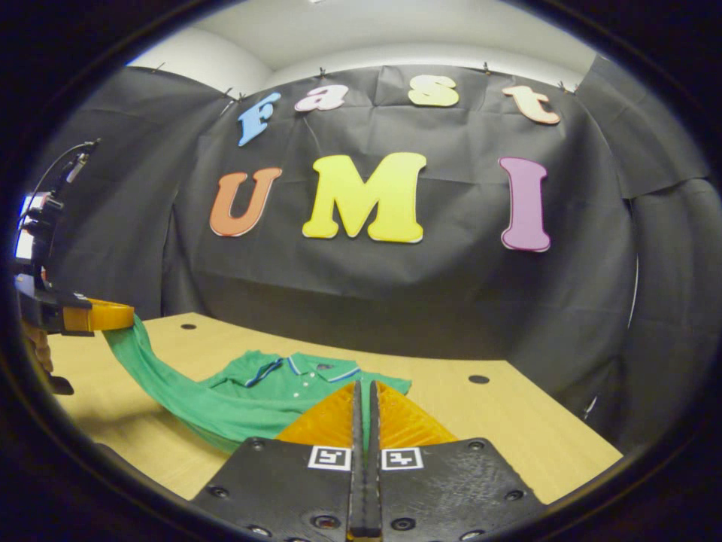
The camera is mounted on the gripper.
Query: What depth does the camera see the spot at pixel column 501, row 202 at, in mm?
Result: Roughly 546 millimeters
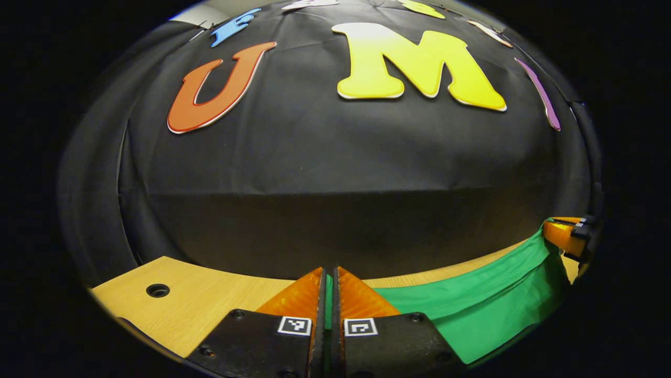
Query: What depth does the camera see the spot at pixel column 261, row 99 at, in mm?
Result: Roughly 187 millimeters
